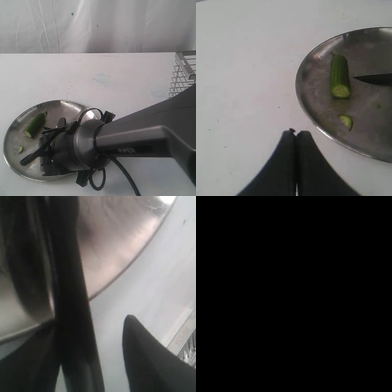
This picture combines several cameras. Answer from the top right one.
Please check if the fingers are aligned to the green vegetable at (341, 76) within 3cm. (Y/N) N
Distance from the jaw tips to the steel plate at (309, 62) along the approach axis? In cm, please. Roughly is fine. 28cm
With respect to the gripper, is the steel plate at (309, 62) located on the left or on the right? Right
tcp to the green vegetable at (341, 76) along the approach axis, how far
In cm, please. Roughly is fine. 22cm
